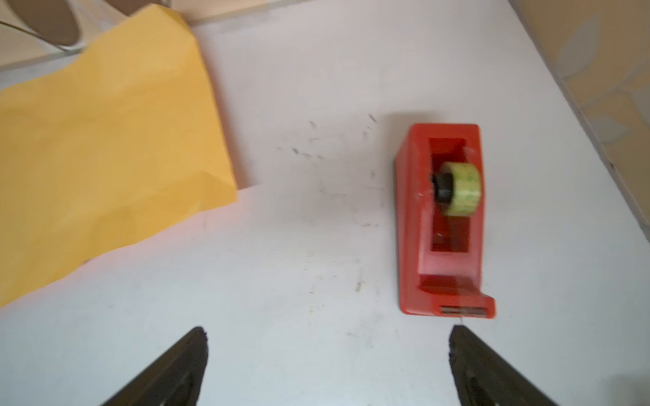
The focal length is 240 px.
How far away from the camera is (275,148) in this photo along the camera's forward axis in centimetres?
28.1

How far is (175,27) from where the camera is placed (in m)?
0.292

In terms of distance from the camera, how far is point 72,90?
1.053 ft

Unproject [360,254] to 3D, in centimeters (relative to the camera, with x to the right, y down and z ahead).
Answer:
(3.6, 4.8, 24.4)

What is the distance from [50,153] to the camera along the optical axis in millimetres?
297

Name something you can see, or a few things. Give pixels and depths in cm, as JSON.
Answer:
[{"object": "red tape dispenser", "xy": [443, 219], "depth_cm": 20.6}]

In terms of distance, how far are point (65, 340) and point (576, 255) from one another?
0.498 m

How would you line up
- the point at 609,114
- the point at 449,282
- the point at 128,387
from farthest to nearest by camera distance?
the point at 609,114
the point at 449,282
the point at 128,387

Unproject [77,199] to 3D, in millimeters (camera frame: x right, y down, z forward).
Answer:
(-279, -4, 278)

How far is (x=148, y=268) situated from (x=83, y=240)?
8.3cm

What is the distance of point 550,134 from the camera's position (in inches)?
10.54

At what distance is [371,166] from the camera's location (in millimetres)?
268

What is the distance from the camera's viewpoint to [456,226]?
199 millimetres

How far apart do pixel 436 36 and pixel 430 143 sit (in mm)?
195

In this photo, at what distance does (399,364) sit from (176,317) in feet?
0.698

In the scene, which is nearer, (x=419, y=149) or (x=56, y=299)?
(x=419, y=149)

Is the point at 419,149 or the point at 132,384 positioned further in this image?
the point at 419,149

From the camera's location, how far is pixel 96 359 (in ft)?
0.758
